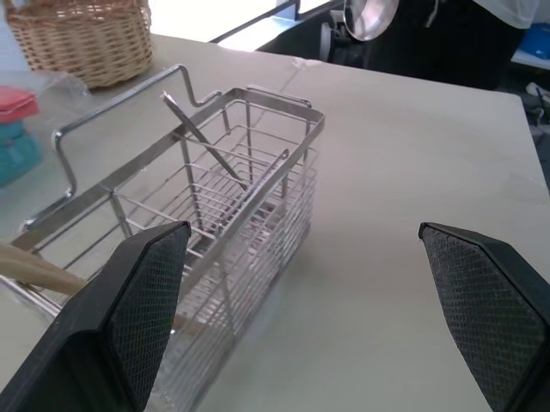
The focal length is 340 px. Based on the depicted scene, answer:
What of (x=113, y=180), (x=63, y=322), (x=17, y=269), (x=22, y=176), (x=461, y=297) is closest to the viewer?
(x=63, y=322)

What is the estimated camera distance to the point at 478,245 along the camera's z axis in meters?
0.08

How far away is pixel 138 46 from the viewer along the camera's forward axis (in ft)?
1.82

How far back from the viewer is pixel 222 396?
235mm

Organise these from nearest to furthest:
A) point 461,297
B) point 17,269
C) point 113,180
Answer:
point 461,297 → point 17,269 → point 113,180

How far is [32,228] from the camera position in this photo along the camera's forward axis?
0.17 metres

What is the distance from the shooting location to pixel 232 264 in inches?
7.56

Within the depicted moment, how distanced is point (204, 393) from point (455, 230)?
21.5 cm

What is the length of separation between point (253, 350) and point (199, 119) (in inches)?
6.98

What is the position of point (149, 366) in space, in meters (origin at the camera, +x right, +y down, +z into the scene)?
(-0.026, 0.034, 0.071)

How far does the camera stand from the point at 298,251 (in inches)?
12.84

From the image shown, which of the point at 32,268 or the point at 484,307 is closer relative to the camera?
the point at 484,307

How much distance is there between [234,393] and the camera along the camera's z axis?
0.24 meters

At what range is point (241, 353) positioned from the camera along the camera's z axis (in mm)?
258

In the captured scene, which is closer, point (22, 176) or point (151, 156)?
point (151, 156)

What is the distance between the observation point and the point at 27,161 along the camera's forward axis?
0.40 meters

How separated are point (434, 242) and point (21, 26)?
624 mm

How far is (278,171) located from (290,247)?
12.6 centimetres

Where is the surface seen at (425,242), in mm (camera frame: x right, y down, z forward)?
(45, 11, 102)

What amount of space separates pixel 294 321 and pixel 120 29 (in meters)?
0.50

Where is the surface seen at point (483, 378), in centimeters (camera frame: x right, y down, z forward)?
(4.5, 3.7, 7.3)

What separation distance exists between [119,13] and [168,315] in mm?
569

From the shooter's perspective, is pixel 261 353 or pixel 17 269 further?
pixel 261 353
